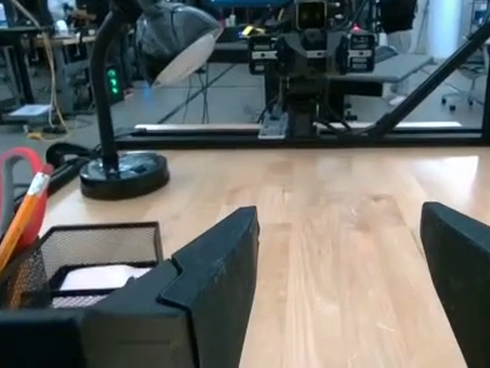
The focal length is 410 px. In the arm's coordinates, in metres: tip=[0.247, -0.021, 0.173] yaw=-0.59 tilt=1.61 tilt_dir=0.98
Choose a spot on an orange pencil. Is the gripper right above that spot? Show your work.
Orange pencil: at (36, 190)
Where the gripper would land: below the image
Offset right in the image ~ -0.181 m
Offset up in the image ~ 0.141 m
Image right, in the arm's axes = (cos(yaw), sin(yaw)) = (cos(-0.59), sin(-0.59)) = (0.831, -0.556)
Image up, in the arm's axes = (-sin(yaw), cos(yaw)) = (0.556, 0.831)
Move = offset right * image right + offset up * image up = -0.181 * (0.831, -0.556) + 0.141 * (0.556, 0.831) = (-0.072, 0.218) m
Target = tip + move = (0.247, -0.021) + (-0.072, 0.218) = (0.175, 0.197) m
Length of the move = sqrt((-0.072)**2 + 0.218**2) = 0.230 m
Lined up (within 0.02 m)? 0.230 >= 0.02, so no
